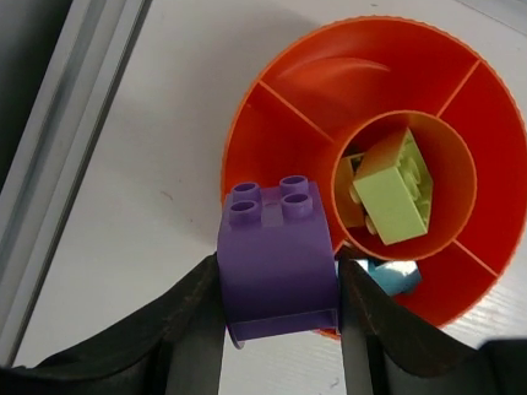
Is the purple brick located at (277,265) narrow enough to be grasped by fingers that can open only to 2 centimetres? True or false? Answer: false
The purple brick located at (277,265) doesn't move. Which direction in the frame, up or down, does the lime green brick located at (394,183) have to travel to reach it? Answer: down
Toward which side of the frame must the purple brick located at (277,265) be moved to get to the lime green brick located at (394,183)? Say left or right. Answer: right
